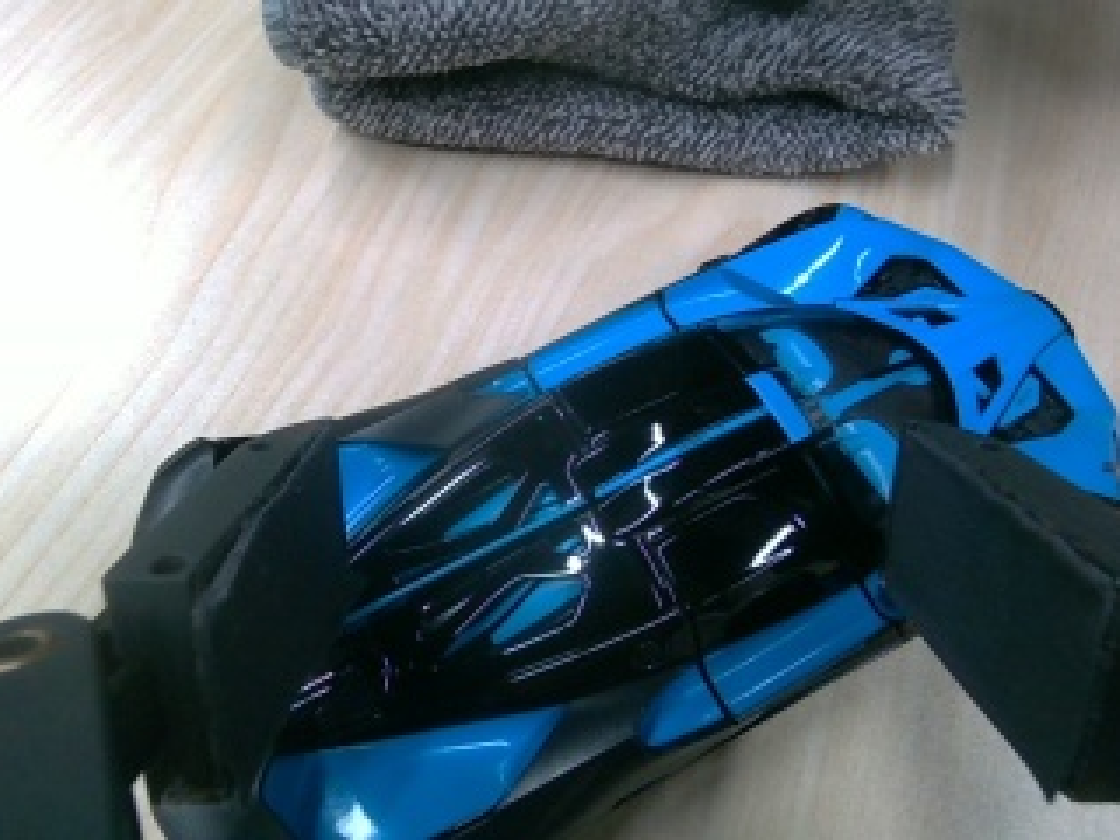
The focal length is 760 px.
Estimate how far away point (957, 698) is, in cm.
11.9
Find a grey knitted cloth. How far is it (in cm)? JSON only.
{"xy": [726, 85], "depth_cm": 16.6}
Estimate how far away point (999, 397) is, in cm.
10.4
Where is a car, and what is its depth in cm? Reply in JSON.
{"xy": [617, 502], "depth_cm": 9.3}
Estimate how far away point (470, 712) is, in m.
0.083
